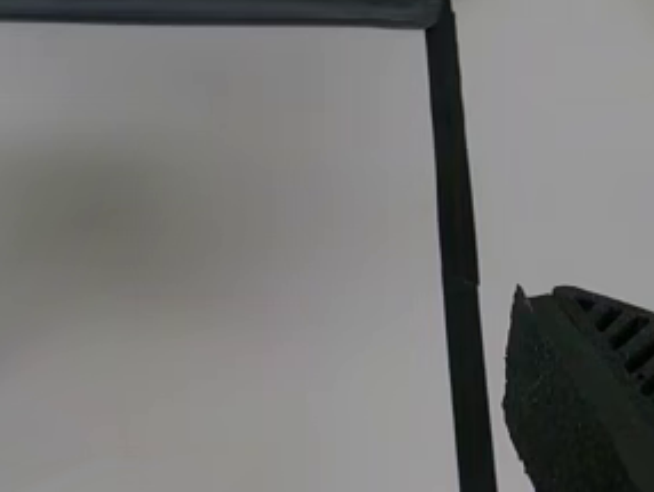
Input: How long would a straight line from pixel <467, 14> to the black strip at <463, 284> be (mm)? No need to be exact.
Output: About 178 millimetres, straight-line.
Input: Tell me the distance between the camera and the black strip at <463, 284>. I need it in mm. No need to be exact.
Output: Roughly 474 millimetres.
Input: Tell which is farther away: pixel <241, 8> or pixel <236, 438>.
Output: Pixel <241, 8> is the more distant one.
